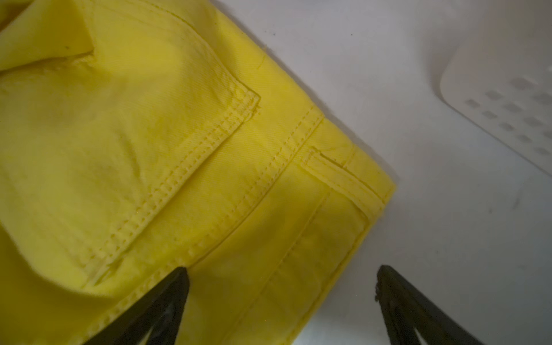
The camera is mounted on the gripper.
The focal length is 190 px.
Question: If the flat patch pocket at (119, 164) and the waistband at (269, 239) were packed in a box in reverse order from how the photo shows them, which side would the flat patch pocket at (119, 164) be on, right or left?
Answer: right

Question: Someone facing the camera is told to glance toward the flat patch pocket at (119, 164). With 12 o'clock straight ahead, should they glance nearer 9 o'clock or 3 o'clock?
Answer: 3 o'clock

